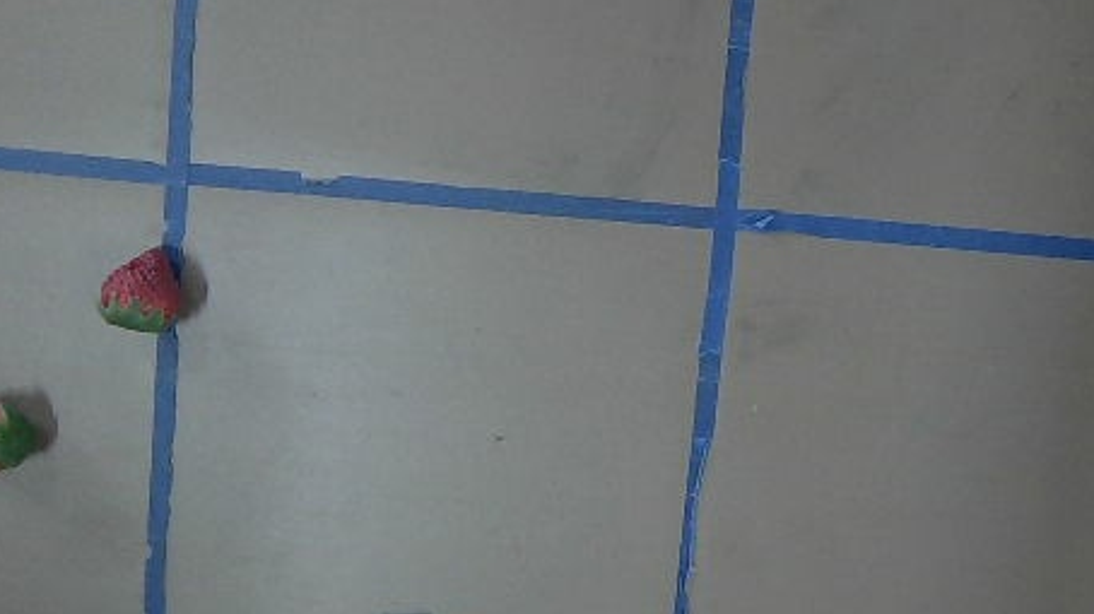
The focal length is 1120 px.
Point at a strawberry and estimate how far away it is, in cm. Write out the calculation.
Pixel: (140, 292)
Opposite edges: (139, 256), (139, 331)
Apparent size = 331 - 256 = 75 px
Physical size ≈ 3.2 cm
Depth = focal length × physical size / apparent size = 1120 × 3.2 / 75 = 47.8 cm
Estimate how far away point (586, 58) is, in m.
0.49
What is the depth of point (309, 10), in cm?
48.8
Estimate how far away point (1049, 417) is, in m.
0.51
